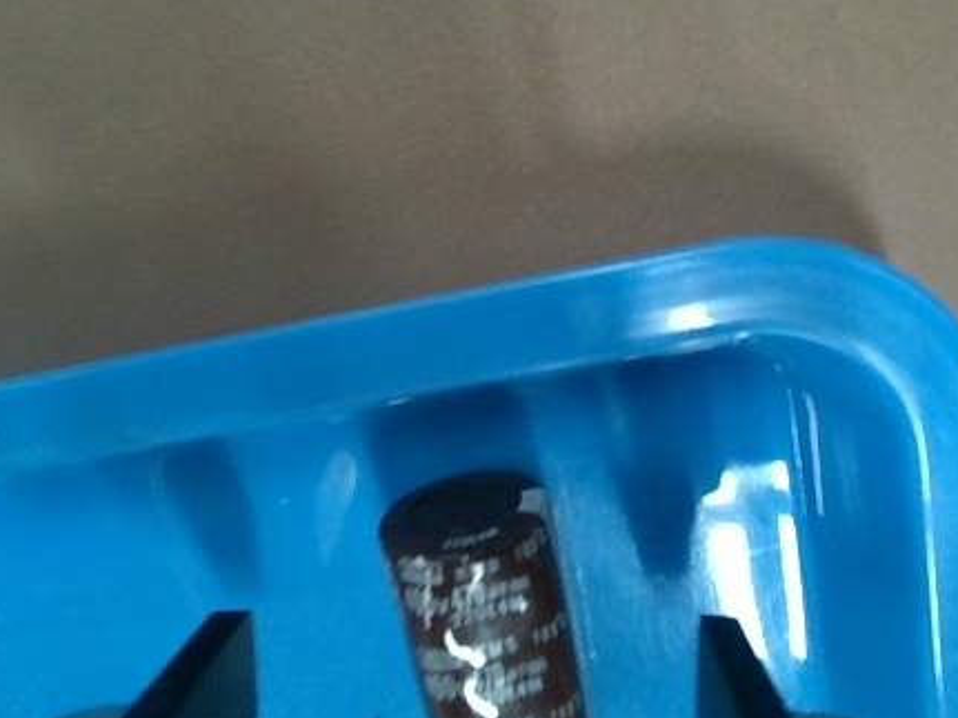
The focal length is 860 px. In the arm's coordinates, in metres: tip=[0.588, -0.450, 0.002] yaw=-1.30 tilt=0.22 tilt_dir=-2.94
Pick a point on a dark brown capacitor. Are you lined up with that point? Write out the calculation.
Dark brown capacitor: at (490, 659)
Spot straight below the gripper: (475, 670)
Error right in the picture: about 0.004 m
Error up in the picture: about 0.020 m
Picture right, in the arm's axes = (cos(yaw), sin(yaw)) = (cos(-1.30), sin(-1.30)) = (0.267, -0.964)
Picture up, in the arm's axes = (-sin(yaw), cos(yaw)) = (0.964, 0.267)
Move = error right * picture right + error up * picture up = 0.004 * (0.267, -0.964) + 0.020 * (0.964, 0.267) = (0.020, 0.001) m
Goal = tip + move = (0.588, -0.450) + (0.020, 0.001) = (0.608, -0.449) m
Distance to move = sqrt(0.020^2 + 0.001^2) = 0.02002 m
Lined up (within 0.02 m)? 0.02002 >= 0.02, so no
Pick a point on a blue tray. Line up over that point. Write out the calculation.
Blue tray: at (856, 314)
Spot straight below the gripper: (475, 670)
Error right in the picture: about 0.057 m
Error up in the picture: about 0.077 m
Picture right, in the arm's axes = (cos(yaw), sin(yaw)) = (cos(-1.30), sin(-1.30)) = (0.267, -0.964)
Picture up, in the arm's axes = (-sin(yaw), cos(yaw)) = (0.964, 0.267)
Move = error right * picture right + error up * picture up = 0.057 * (0.267, -0.964) + 0.077 * (0.964, 0.267) = (0.089, -0.034) m
Goal = tip + move = (0.588, -0.450) + (0.089, -0.034) = (0.677, -0.484) m
Distance to move = sqrt(0.089^2 + (-0.034)^2) = 0.095 m
Already lined up (within 0.02 m)? 0.095 >= 0.02, so no
